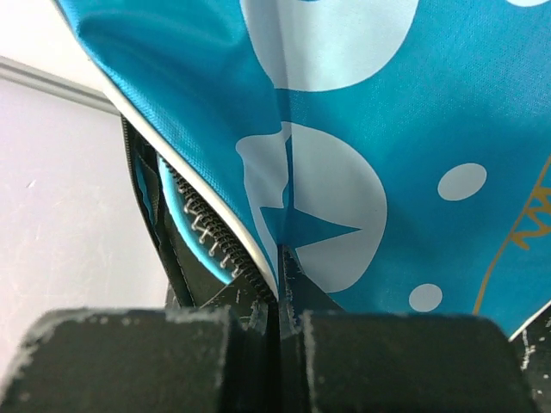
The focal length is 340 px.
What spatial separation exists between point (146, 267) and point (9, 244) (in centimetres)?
24.6

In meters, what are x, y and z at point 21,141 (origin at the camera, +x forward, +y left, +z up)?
(0.605, 0.468, 0.125)

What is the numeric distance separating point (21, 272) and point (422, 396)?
0.752 metres

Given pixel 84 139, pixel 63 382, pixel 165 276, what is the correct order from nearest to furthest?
1. pixel 63 382
2. pixel 84 139
3. pixel 165 276

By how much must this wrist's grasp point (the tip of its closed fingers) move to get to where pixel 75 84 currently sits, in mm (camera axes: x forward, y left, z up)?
(496, 392, 262)

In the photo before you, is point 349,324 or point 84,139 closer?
point 349,324

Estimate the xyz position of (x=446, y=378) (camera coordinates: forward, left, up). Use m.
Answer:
(0.030, -0.015, -0.015)

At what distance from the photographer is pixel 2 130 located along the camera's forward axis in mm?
589

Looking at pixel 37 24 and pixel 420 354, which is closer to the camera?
pixel 420 354

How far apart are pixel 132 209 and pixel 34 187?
17.8 centimetres

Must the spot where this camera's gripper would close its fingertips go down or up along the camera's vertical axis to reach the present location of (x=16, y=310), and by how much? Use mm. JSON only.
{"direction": "down", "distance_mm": 160}

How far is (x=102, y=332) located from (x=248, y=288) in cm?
6.4

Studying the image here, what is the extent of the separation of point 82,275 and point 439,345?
756 mm

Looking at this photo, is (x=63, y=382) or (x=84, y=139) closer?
(x=63, y=382)

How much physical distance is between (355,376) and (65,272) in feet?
2.461

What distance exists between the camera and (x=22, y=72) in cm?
59.5

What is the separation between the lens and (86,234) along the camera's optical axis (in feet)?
2.189

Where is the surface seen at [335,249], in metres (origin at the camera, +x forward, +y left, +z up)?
(0.160, -0.027, -0.019)

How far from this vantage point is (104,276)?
68.4cm

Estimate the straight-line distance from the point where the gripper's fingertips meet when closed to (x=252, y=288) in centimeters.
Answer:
5.4

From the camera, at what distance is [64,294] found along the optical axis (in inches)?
25.23

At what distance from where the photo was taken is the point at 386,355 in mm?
31

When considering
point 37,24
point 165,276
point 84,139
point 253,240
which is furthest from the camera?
point 165,276

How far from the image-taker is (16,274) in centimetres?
59.8

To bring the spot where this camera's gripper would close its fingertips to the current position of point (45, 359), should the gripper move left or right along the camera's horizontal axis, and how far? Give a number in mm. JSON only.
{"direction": "left", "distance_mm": 20}

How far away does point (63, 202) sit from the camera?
0.644 meters

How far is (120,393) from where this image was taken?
2.9 cm
